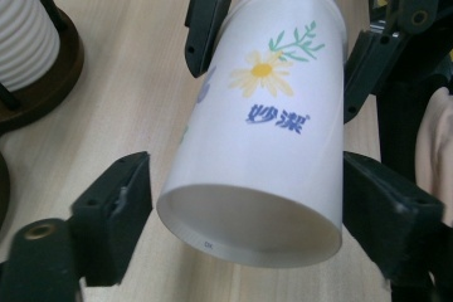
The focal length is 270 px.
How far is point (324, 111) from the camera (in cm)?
8.0
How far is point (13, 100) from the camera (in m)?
0.153
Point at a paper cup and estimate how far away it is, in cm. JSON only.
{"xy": [251, 200], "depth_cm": 7.1}
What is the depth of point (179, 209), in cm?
8.4
